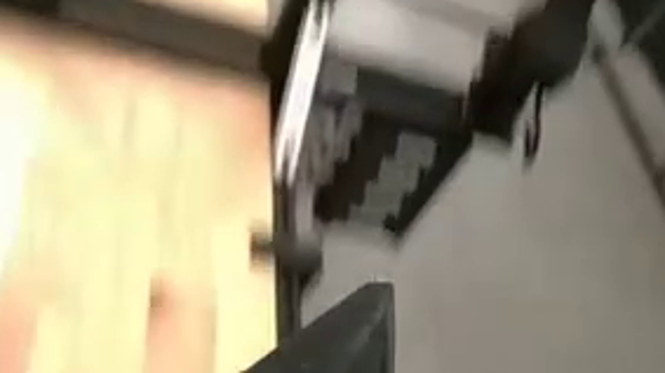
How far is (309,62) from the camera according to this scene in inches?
27.77

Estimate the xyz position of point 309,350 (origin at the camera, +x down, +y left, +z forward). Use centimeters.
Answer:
(1.7, 0.2, 8.2)

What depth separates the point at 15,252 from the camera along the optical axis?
547 mm

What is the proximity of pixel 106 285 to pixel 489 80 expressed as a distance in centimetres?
44.7

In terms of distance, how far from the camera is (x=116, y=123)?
647 mm

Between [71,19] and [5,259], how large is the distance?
245 millimetres

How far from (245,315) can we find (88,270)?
0.110 meters

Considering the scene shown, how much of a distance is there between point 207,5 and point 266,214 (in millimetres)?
229

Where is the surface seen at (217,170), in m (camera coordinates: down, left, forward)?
(-0.014, 0.091, 0.655)

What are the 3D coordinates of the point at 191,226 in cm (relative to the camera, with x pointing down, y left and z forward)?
(3.0, 10.3, 60.9)

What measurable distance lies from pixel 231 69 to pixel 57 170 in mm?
198

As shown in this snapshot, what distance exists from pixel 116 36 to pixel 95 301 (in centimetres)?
26.6

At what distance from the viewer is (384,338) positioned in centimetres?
9.0

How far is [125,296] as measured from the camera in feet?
1.816

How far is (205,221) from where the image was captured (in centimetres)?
61.7

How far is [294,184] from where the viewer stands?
0.662m

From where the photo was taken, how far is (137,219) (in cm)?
59.7

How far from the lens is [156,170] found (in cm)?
63.2
